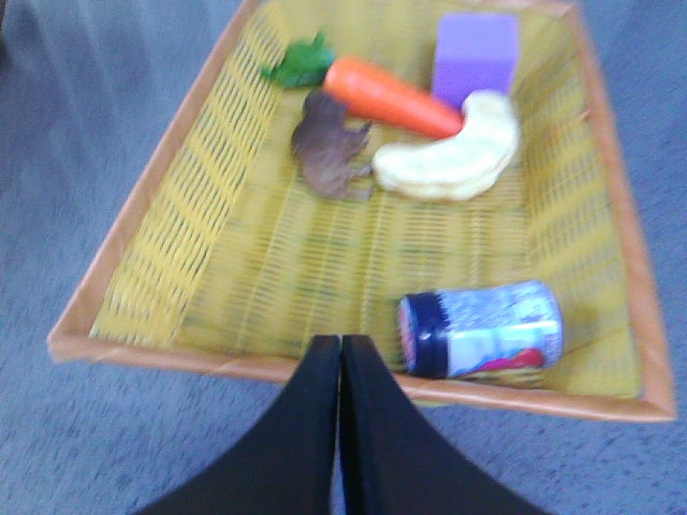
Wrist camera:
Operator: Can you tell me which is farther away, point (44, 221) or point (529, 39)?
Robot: Probably point (529, 39).
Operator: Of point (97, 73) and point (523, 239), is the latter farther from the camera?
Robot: no
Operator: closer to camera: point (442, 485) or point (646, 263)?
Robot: It's point (442, 485).
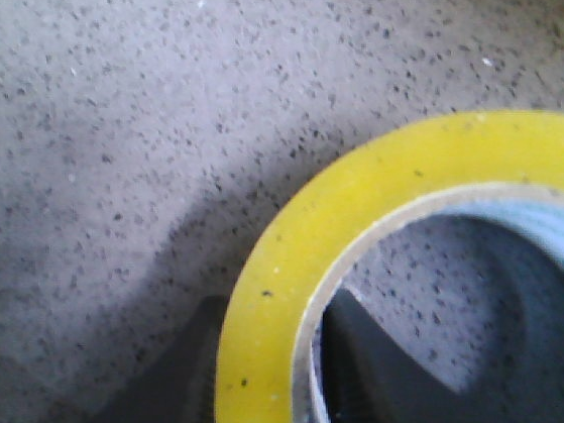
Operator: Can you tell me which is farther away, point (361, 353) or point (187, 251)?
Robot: Probably point (187, 251).
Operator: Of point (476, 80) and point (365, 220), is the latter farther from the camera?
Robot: no
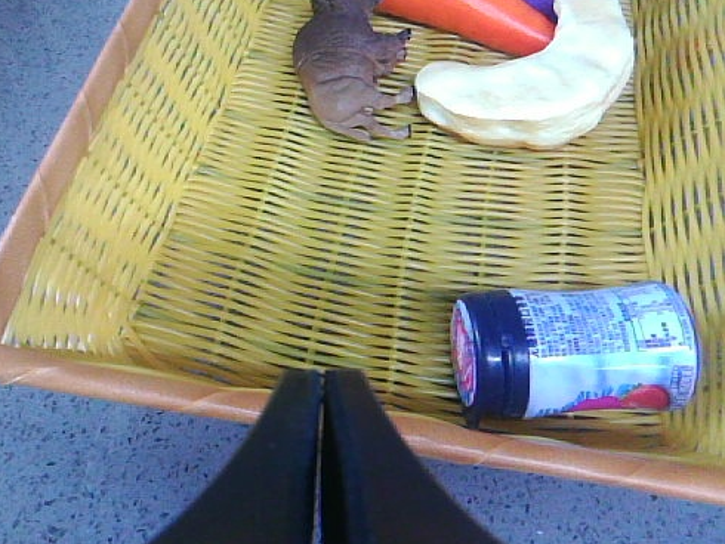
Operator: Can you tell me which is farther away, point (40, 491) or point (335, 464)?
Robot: Probably point (40, 491).
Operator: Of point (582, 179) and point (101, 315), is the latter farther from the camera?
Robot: no
